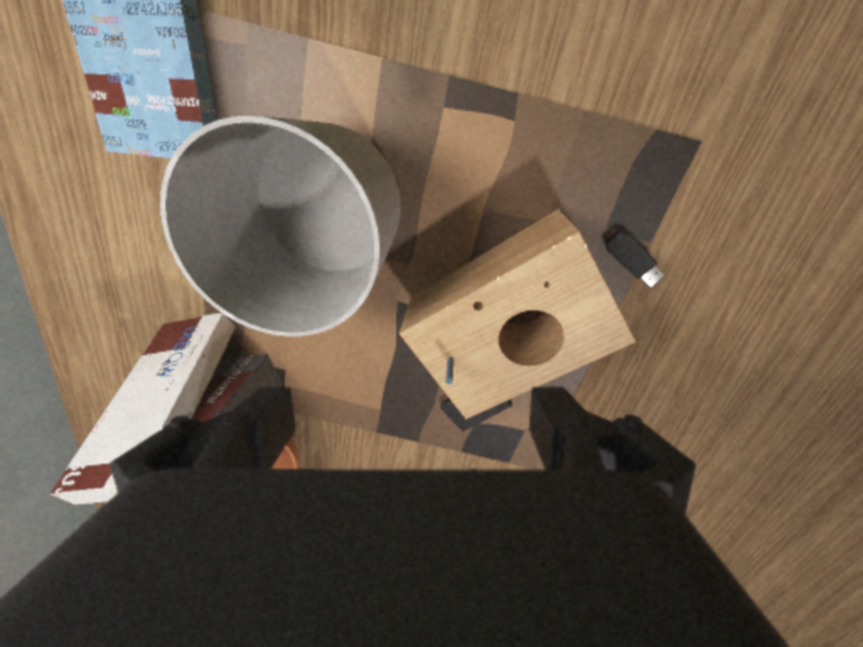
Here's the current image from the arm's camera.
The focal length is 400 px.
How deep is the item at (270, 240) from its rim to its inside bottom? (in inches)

3.7 inches

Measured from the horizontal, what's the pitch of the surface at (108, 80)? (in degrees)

11 degrees

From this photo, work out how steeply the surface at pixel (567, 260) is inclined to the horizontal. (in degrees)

0 degrees

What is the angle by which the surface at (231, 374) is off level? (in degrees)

90 degrees

